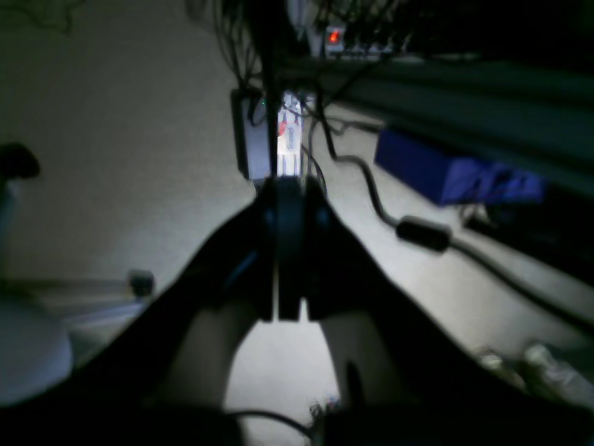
### Quick check: how far is point <539, 333> from point <513, 107> in cm? No need to be exact. Spell it out.
one hundred seventy-four centimetres

### Is point <276, 363> in excess of 90 centimetres from the lens? Yes or no?
yes

### I'm trying to figure out if point <26, 275> or point <539, 333> is closer to the camera. Which?
point <26, 275>

### I'd like to know the distance between point <189, 216> and point <26, 275>. (Unit: cm) No need to be exact. Spell it out.
forty-six centimetres

### which one closer to camera, point <245, 156> or point <513, 107>?
point <513, 107>

### How far from point <245, 156> is point <276, 363> in cm? No need to be exact. Spell it out.
seventy-seven centimetres

### Find the distance between point <187, 211> and the camera. (Unit: cm) No need to be exact. Spell it out.
ninety-one centimetres

